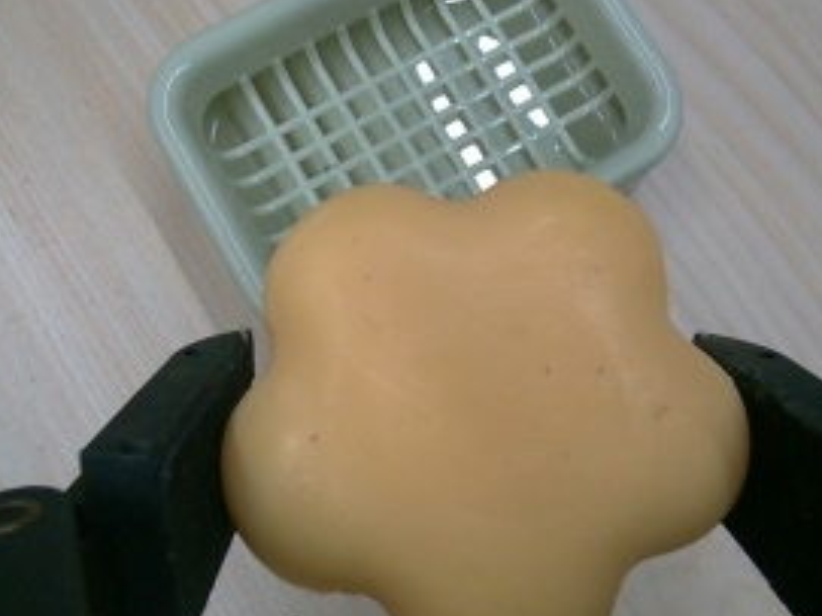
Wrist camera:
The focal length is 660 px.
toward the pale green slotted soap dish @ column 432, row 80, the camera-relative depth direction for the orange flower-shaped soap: farther
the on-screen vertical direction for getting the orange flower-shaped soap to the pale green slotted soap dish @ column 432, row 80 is up
